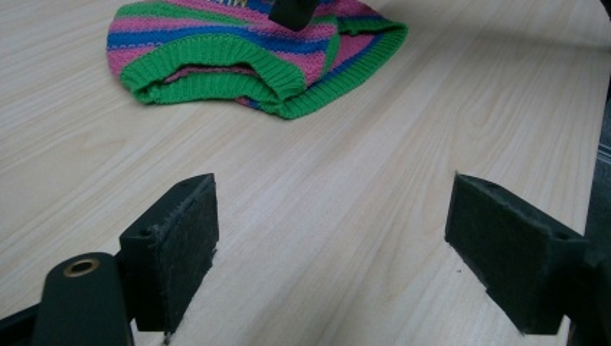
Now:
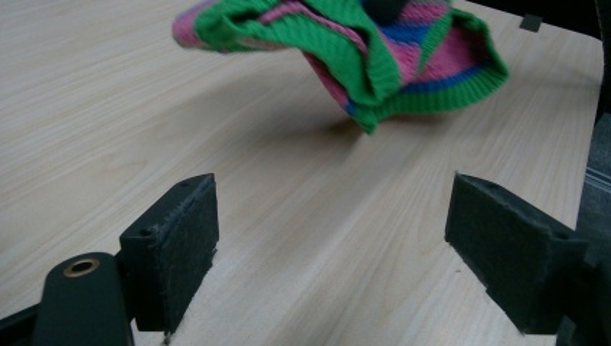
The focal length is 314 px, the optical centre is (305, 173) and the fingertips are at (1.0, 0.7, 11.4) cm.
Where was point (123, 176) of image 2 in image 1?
[100, 156]
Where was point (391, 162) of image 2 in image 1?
[391, 134]
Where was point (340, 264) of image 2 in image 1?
[339, 246]
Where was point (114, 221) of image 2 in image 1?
[91, 206]
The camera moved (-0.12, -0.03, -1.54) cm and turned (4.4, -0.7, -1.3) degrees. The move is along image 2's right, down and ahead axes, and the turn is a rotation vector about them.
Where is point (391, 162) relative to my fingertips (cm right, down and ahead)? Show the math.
In image 1: (391, 134)
Lens distortion: small
Without the rotation = (391, 134) rotated by (-4.4, 0.7, 1.3) degrees = (395, 160)
Parallax in x = 395 - 391 = 4 px, too small to triangulate
Depth by eye ≈ 21.3 cm
Right of the camera = (x - centre x) * depth / focal length = (391 - 305) * 21.3 / 314 = 5.8 cm
Down from the camera = (y - centre y) * depth / focal length = (162 - 173) * 21.3 / 314 = -0.7 cm
From the fingertips = (right, down, depth) - fingertips = (5.8, -0.7, 21.3) - (1.0, 0.7, 11.4) = (4.8, -1.4, 9.9) cm
Would the fingertips close on that exact spot? no
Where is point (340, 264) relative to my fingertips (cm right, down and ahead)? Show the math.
In image 1: (339, 246)
Lens distortion: small
Without the rotation = (339, 246) rotated by (-4.4, 0.7, 1.3) degrees = (342, 273)
Parallax in y = 273 - 264 = 9 px, too small to triangulate
Depth by eye ≈ 16.3 cm
Right of the camera = (x - centre x) * depth / focal length = (340 - 305) * 16.3 / 314 = 1.8 cm
Down from the camera = (y - centre y) * depth / focal length = (264 - 173) * 16.3 / 314 = 4.7 cm
From the fingertips = (right, down, depth) - fingertips = (1.8, 4.7, 16.3) - (1.0, 0.7, 11.4) = (0.8, 4.0, 4.9) cm
Would the fingertips close on that exact spot? no
